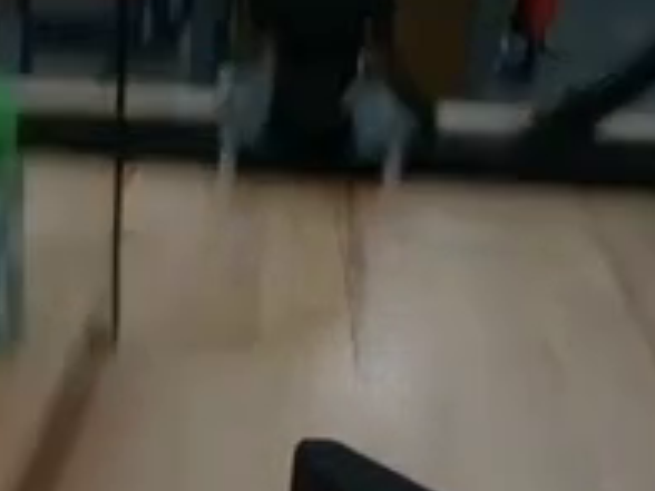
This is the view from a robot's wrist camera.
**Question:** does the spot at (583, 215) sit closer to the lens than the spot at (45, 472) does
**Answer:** Nope

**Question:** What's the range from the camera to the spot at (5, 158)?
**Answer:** 15.0 inches

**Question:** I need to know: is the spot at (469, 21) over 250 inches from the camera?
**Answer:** Nope

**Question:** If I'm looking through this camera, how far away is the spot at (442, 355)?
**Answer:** 21.3 inches

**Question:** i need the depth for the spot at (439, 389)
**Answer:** 20.1 inches

